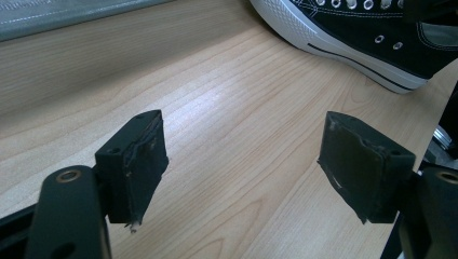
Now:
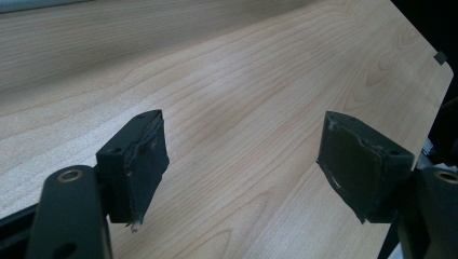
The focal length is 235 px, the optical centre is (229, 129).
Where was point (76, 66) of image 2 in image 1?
[70, 86]
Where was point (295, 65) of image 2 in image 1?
[289, 70]
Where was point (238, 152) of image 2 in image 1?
[230, 161]
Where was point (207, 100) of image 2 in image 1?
[199, 111]
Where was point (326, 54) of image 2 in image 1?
[322, 56]
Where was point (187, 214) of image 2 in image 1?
[179, 224]
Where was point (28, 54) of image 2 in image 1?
[25, 78]
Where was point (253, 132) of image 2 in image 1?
[245, 140]
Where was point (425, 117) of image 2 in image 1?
[429, 114]
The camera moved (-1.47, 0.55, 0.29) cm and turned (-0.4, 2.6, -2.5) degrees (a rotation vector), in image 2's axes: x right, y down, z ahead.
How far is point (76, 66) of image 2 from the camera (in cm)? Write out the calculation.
Match in image 1: (70, 86)
Lens distortion: small
With the camera's turn undone = (70, 86) rotated by (0.4, -2.6, 2.5) degrees = (56, 76)
Parallax in x = 56 - 76 = -20 px
Pixels from centre = 56 - 229 = -173 px
Depth = (focal length * move right - pixels from centre * move ahead) / parallax = (235 * (-1.47) - (-173) * 0.29) / (-20) = (-345.45 - (-50.17)) / (-20) = -295.28 / (-20) = 14.8 cm
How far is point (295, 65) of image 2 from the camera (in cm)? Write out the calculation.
Match in image 1: (289, 70)
Lens distortion: small
With the camera's turn undone = (289, 70) rotated by (0.4, -2.6, 2.5) degrees = (280, 71)
Parallax in x = 280 - 295 = -15 px
Pixels from centre = 280 - 229 = 51 px
Depth = (focal length * move right - pixels from centre * move ahead) / parallax = (235 * (-1.47) - 51 * 0.29) / (-15) = (-345.45 - 14.79) / (-15) = -360.24 / (-15) = 24.0 cm
